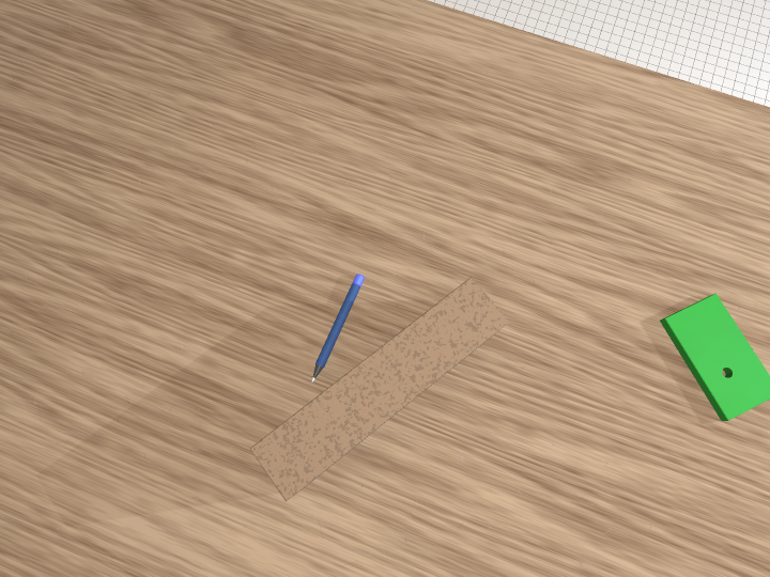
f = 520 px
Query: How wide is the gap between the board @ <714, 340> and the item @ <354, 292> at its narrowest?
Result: roughly 10 in
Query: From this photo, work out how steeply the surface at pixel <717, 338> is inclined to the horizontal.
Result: roughly 0°
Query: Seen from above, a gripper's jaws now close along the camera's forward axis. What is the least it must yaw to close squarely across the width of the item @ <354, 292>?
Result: roughly 67°
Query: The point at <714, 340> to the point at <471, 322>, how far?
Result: roughly 9 in
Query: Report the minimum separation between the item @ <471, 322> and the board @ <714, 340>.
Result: roughly 6 in
